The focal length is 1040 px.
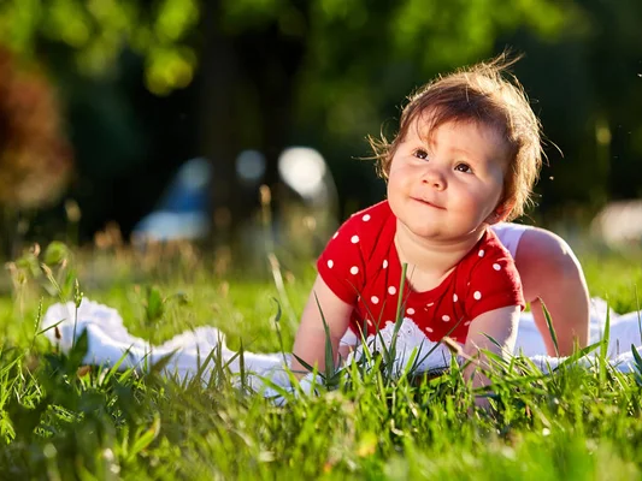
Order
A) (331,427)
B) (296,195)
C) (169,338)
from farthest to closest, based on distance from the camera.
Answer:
(296,195) → (169,338) → (331,427)

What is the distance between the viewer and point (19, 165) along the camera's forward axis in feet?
52.3

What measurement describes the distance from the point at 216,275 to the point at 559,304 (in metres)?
2.53

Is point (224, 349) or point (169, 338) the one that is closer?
point (224, 349)

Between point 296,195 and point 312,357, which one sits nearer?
point 312,357

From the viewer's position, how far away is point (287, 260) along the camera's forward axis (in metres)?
6.76

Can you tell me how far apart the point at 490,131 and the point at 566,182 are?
2237 centimetres

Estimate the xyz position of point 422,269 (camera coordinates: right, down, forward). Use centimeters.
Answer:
(27, 8, 276)

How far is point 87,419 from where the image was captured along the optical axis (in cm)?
188

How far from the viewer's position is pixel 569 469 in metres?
1.54

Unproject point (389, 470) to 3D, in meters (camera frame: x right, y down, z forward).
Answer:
(0.10, 0.35, 1.56)

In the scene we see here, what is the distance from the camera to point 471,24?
12692 mm

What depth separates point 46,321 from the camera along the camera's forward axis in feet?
11.0

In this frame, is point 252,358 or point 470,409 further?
point 252,358

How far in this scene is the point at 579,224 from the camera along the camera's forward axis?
6.71 meters

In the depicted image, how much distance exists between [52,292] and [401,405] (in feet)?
4.14

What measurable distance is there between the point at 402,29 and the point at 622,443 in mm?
11357

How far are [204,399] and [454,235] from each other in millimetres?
865

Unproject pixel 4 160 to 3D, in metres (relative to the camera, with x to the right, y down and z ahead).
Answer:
(-4.82, -1.22, 15.84)

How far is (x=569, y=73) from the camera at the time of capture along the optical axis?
23.7m

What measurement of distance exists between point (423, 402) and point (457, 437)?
20cm

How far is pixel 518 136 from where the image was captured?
8.67 ft

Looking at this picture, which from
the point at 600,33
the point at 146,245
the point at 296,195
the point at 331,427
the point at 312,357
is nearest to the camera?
the point at 331,427
